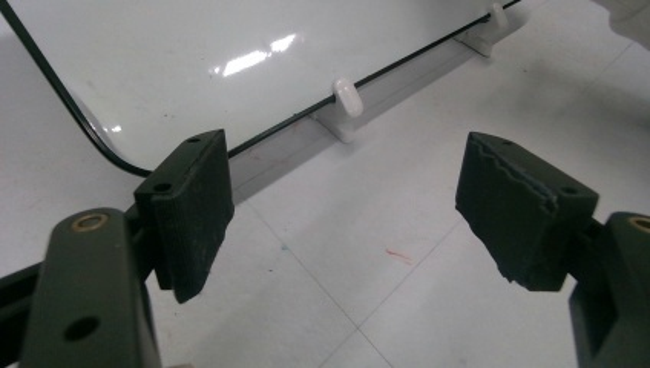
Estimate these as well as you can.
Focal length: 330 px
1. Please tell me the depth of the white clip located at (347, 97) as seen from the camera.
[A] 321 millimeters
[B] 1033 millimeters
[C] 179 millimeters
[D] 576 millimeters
C
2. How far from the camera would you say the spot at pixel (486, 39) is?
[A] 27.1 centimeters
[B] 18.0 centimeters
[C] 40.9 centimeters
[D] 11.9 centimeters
A
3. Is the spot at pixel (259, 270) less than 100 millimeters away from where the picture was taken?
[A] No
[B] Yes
A
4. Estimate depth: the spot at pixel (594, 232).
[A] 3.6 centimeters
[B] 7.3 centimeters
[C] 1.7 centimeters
B
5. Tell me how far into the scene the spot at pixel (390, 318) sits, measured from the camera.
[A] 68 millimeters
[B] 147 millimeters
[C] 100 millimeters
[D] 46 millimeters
B
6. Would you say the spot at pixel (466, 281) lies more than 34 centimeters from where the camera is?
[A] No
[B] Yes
A
